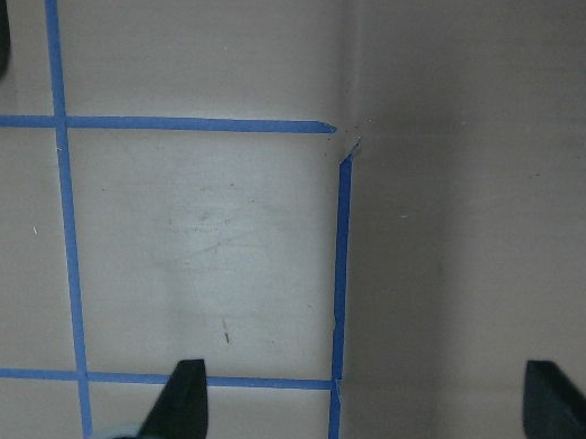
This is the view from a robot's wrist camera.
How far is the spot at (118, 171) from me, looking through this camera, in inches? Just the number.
17.8
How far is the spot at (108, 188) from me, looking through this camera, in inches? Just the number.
17.9
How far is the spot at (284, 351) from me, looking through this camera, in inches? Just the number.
19.3
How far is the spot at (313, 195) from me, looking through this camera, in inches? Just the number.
17.6
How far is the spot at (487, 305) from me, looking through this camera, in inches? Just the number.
18.3
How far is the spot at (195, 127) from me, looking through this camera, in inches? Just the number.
17.2
